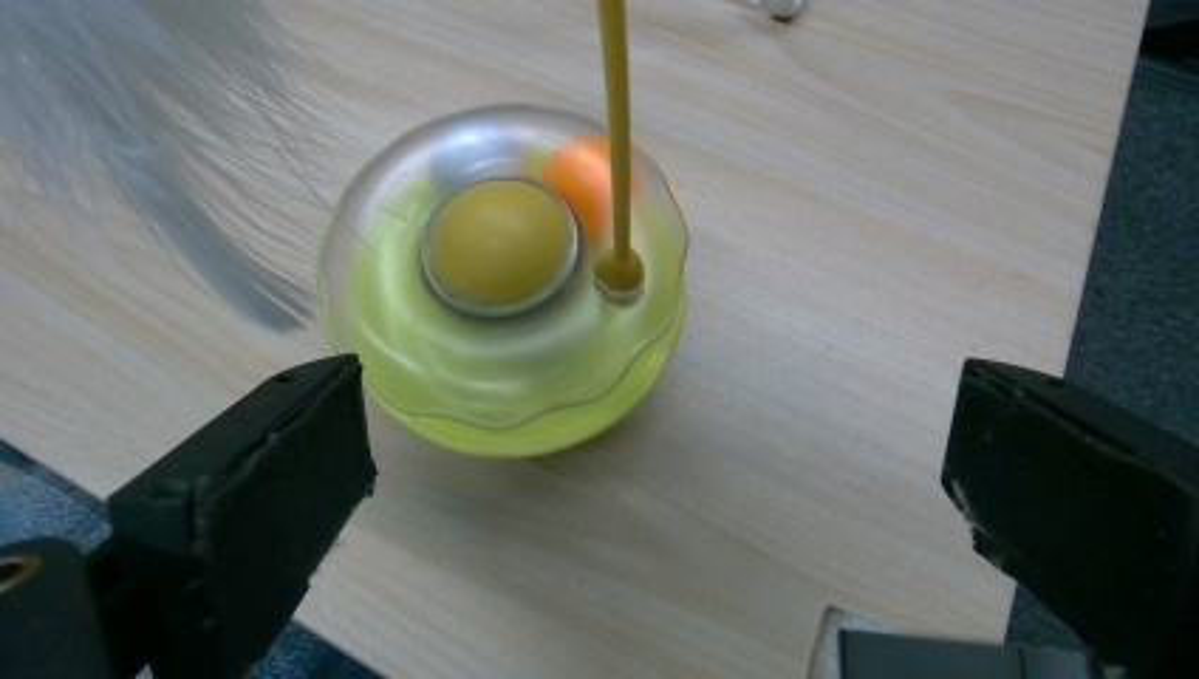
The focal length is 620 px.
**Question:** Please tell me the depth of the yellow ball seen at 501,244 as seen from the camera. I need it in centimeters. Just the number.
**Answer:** 13.1

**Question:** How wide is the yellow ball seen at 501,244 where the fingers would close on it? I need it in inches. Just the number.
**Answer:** 1.3

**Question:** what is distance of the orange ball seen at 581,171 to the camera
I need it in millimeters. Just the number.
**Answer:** 146

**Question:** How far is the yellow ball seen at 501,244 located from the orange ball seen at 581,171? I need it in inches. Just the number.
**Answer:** 1.2

